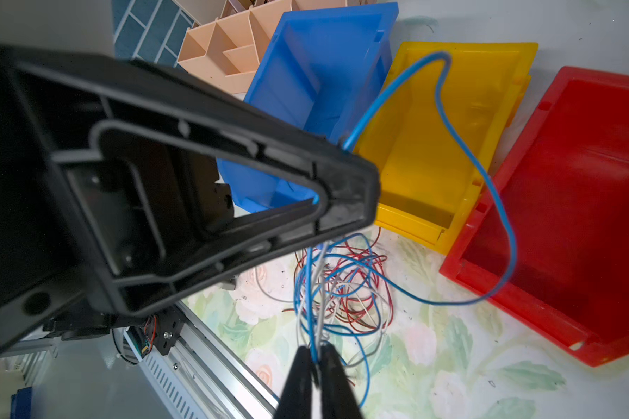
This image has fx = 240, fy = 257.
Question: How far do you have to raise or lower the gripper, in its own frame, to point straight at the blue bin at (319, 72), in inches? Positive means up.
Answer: +4.4

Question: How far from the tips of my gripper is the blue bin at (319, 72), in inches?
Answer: 14.4

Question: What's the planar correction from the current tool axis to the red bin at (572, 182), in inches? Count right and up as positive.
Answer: [+9.9, +0.6]

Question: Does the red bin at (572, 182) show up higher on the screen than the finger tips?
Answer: yes

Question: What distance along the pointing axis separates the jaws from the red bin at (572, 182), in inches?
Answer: 6.3

